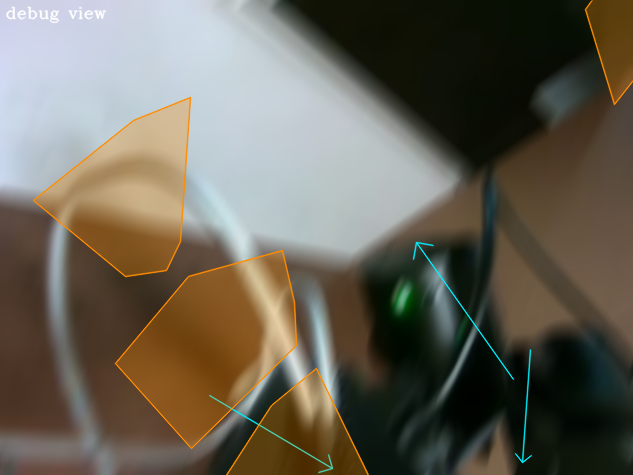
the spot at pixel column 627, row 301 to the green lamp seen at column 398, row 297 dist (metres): 0.794
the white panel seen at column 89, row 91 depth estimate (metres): 0.452
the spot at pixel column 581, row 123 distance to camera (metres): 0.876
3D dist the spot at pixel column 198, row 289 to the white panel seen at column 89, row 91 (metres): 0.345
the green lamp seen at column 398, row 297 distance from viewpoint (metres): 0.218
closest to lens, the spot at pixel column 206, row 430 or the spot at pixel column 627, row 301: spot at pixel column 206, row 430
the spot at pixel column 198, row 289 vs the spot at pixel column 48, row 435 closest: spot at pixel column 48, row 435
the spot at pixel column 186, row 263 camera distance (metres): 0.706
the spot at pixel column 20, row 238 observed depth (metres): 0.511
